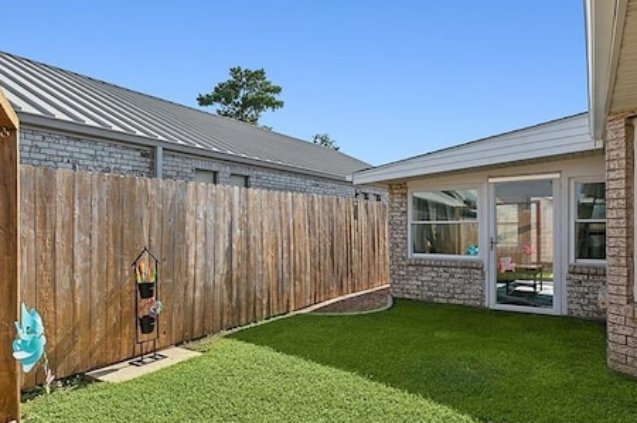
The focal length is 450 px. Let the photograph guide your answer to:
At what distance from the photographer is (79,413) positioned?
3.61m

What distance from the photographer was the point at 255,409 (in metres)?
3.74

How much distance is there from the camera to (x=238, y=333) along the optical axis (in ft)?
21.5

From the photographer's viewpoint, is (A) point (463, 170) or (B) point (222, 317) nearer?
(B) point (222, 317)

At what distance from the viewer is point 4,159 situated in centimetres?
312

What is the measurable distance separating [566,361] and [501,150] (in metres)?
3.76

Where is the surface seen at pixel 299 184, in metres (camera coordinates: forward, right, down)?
(12.95, -0.58, -0.76)

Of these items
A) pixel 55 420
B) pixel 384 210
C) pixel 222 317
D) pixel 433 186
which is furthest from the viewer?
pixel 384 210

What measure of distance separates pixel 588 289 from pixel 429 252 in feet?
9.91

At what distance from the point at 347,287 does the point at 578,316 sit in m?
4.38

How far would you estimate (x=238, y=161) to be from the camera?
10.4 meters

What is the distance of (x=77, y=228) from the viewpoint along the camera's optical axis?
465cm

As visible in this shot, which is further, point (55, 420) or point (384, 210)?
point (384, 210)

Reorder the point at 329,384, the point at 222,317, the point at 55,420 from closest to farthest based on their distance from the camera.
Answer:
the point at 55,420 → the point at 329,384 → the point at 222,317

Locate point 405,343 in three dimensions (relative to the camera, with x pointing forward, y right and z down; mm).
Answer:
(6103, 1163, 1786)

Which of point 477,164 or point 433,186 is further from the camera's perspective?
point 433,186

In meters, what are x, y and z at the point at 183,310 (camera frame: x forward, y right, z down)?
(5.98, -1.86, 1.36)

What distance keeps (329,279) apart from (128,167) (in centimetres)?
452

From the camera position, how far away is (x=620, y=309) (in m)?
5.10

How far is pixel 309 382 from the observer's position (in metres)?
4.43

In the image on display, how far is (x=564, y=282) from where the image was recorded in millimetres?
8047

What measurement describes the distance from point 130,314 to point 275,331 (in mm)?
2261

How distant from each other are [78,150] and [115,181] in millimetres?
2507
